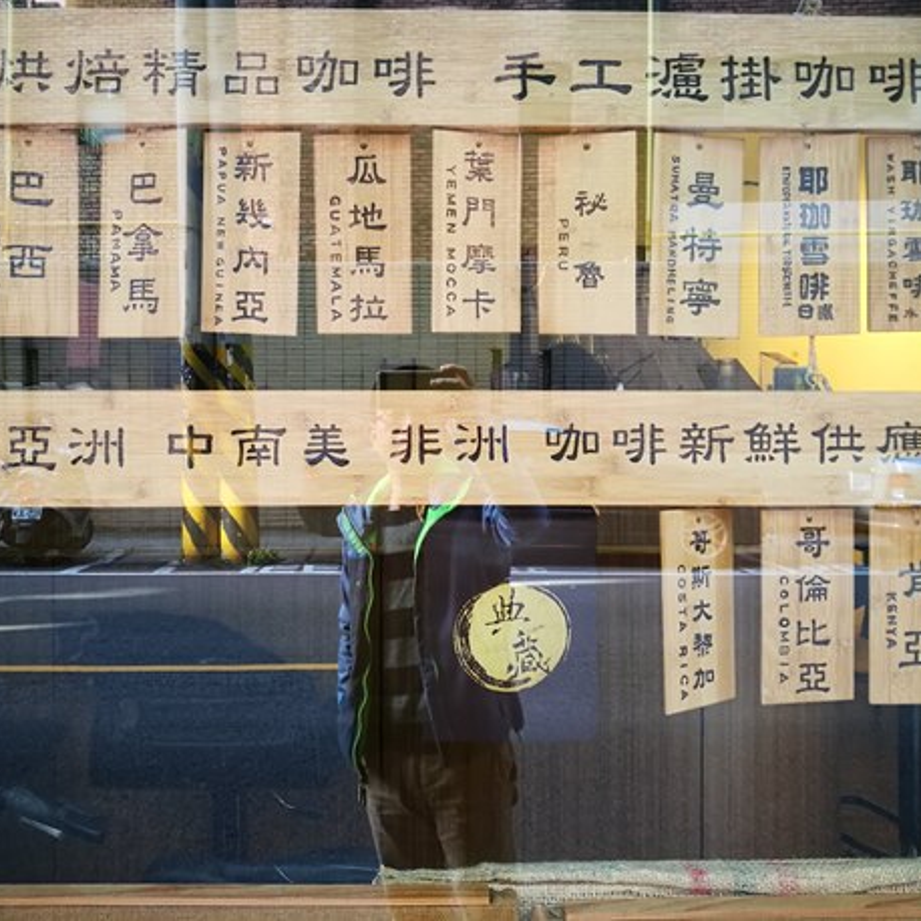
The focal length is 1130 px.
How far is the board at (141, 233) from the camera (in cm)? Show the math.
Opposite edges: (142, 131), (140, 338)
True size ~ 22.9 cm
Apparent size = sqrt((142 - 140)**2 + (338 - 131)**2) = 207 px
Distance = focal length * true size / apparent size = 1130 * 22.9 / 207 = 125.0 cm
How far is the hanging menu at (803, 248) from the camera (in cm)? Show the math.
Opposite edges: (811, 134), (810, 337)
True size ~ 22.6 cm
Apparent size = sqrt((811 - 810)**2 + (337 - 134)**2) = 203 px
Distance = focal length * true size / apparent size = 1130 * 22.6 / 203 = 125.8 cm
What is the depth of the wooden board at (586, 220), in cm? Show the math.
Opposite edges: (587, 132), (587, 335)
True size ~ 22.5 cm
Apparent size = 335 - 132 = 203 px
Distance = focal length * true size / apparent size = 1130 * 22.5 / 203 = 125.2 cm
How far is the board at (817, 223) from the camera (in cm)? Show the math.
Opposite edges: (811, 134), (809, 337)
True size ~ 22.7 cm
Apparent size = sqrt((811 - 809)**2 + (337 - 134)**2) = 203 px
Distance = focal length * true size / apparent size = 1130 * 22.7 / 203 = 126.4 cm
